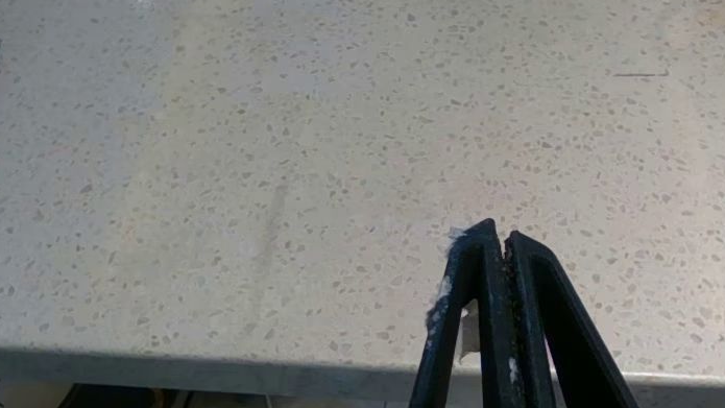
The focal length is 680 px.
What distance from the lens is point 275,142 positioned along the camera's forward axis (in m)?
0.313

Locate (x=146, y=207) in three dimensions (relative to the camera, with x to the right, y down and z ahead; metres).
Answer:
(-0.090, 0.002, 0.301)

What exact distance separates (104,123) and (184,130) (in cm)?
3.8

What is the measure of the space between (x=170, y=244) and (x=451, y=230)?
0.377ft

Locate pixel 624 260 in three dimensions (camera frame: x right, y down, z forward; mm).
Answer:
(104, 22, 260)

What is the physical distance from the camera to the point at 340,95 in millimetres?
324

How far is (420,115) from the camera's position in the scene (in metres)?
0.313

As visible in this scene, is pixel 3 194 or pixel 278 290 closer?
pixel 278 290

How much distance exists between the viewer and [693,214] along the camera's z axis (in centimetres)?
26.8

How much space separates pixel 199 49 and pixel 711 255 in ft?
0.832

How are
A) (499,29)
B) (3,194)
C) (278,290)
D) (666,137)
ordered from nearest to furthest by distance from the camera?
(278,290)
(666,137)
(3,194)
(499,29)

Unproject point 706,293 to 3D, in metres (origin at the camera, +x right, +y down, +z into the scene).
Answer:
(0.133, 0.034, 0.248)

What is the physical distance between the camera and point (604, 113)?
304 mm

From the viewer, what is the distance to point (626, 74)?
31.6cm

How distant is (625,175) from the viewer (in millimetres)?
283

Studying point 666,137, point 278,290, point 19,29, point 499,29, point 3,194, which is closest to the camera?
point 278,290

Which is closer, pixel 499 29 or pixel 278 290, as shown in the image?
pixel 278 290

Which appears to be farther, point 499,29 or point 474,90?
point 499,29

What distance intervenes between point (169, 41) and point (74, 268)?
12.8 cm

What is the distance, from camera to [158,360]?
0.865ft

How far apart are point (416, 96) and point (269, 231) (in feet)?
0.307

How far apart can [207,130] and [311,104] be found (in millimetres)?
48

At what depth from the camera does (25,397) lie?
918 millimetres
